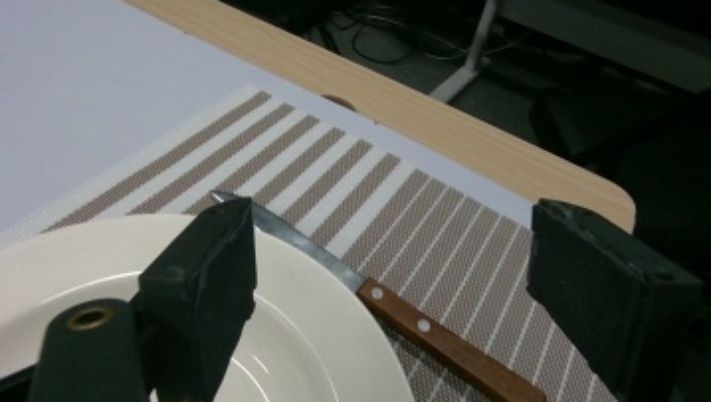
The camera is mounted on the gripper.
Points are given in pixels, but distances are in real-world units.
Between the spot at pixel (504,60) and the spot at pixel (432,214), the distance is one hundred sixty-two centimetres.
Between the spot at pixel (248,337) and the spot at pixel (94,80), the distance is twenty-five centimetres.
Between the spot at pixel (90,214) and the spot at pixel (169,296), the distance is twenty-one centimetres.
